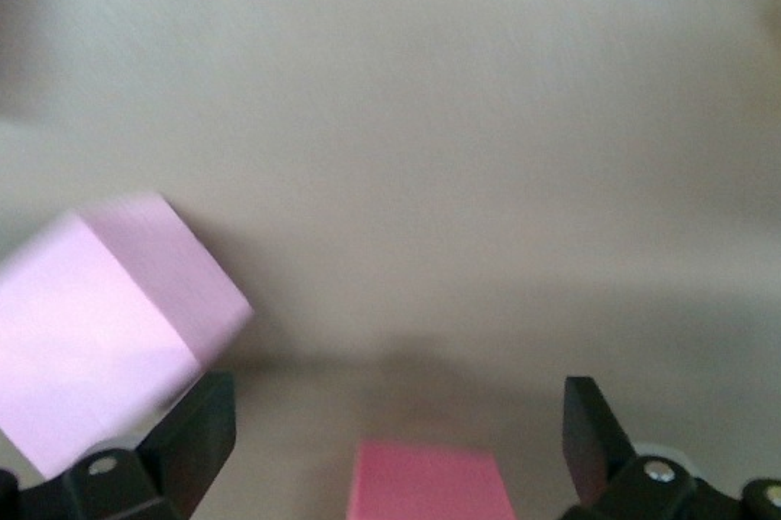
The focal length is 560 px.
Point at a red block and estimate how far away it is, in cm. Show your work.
Position in the image: (430, 490)
Endpoints: (352, 486), (505, 486)
Apparent size = 505 − 352 = 153 px
True size ≈ 6.0 cm
Depth = focal length × true size ÷ apparent size = 560 × 6.0 ÷ 153 = 22.0 cm
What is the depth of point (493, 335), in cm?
24.1
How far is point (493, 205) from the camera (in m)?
0.24
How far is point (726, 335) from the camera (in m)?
0.25
